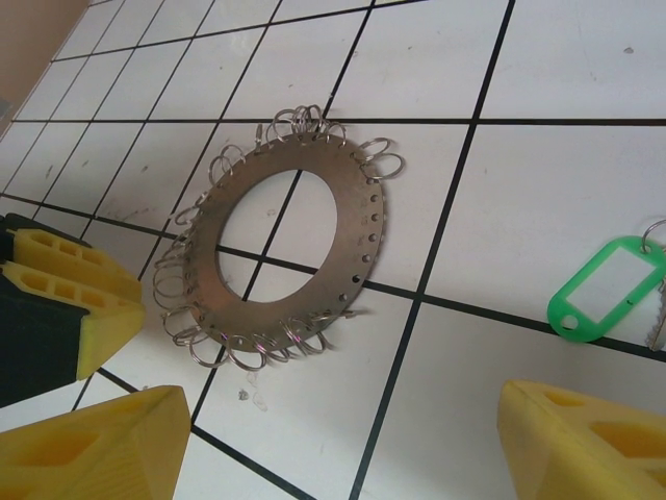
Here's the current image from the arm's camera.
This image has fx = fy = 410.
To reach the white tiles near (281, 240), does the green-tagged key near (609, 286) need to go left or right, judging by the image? left
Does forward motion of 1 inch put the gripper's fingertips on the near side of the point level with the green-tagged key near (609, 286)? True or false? true
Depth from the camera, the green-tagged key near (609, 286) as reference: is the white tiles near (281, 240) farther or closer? farther
